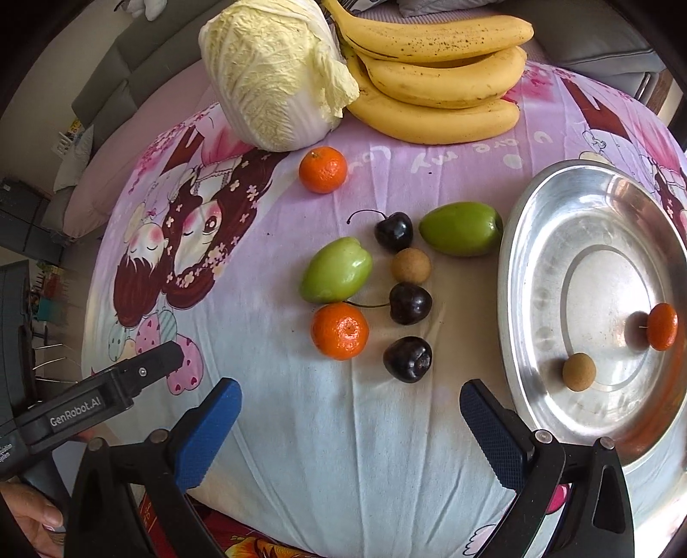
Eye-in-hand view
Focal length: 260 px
[INFO] 3D distance between pixel (210, 219) and pixel (376, 246): 0.19 metres.
[INFO] farther from camera (pixel (278, 213) vs pixel (174, 229)): Pixel (174, 229).
[INFO] which nearer pixel (168, 446) or pixel (460, 156): Pixel (168, 446).
[INFO] depth offset pixel (210, 219) relative to pixel (376, 246): 0.06 metres.
[INFO] pixel (147, 240) camera depth: 0.28 metres.
